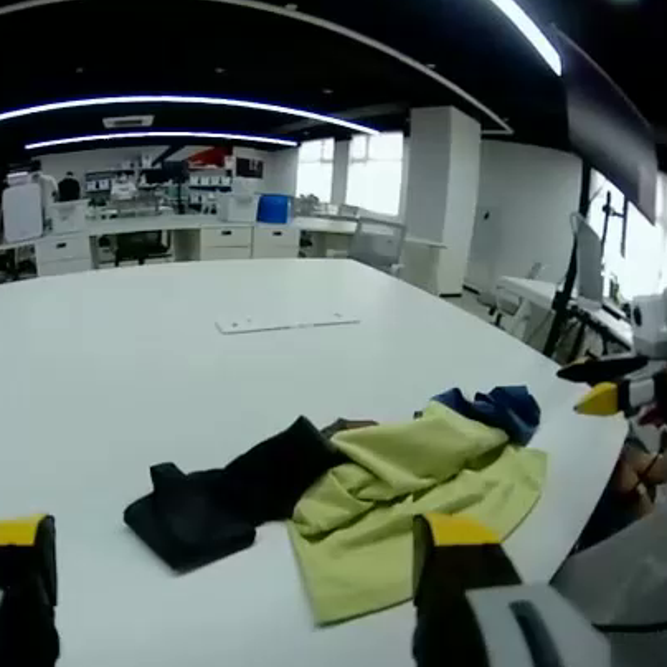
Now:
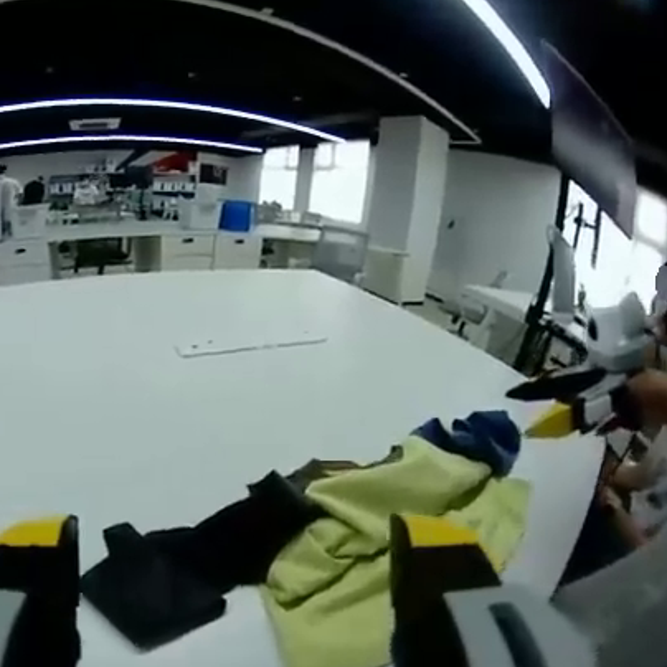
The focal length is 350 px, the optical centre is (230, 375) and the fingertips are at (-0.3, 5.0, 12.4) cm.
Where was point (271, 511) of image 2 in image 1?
[298, 452]
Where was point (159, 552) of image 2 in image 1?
[196, 489]
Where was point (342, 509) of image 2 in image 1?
[364, 457]
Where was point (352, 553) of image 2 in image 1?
[372, 498]
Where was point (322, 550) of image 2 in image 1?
[345, 491]
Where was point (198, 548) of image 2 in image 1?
[231, 484]
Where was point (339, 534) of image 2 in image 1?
[360, 478]
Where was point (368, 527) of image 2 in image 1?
[388, 475]
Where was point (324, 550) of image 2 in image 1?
[346, 491]
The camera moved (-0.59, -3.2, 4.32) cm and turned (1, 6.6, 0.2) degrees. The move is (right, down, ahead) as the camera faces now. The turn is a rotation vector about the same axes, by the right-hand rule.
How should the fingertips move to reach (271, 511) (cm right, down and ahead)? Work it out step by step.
In image 1: (298, 452)
Lens distortion: too large to triangulate
Depth by eye: about 24.0 cm
Right of the camera: about 3.0 cm
Down from the camera: about 9.9 cm
From the fingertips = (right, down, depth) - fingertips = (3.0, 9.9, 24.0) - (-0.3, 5.0, 12.4) = (3.3, 4.9, 11.6) cm
Is that point where the fingertips would close? no
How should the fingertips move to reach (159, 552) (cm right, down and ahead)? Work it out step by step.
In image 1: (196, 489)
Lens distortion: too large to triangulate
Depth by eye: about 23.5 cm
Right of the camera: about -5.4 cm
Down from the camera: about 13.3 cm
From the fingertips = (right, down, depth) - fingertips = (-5.4, 13.3, 23.5) - (-0.3, 5.0, 12.4) = (-5.1, 8.3, 11.1) cm
Is that point where the fingertips would close? no
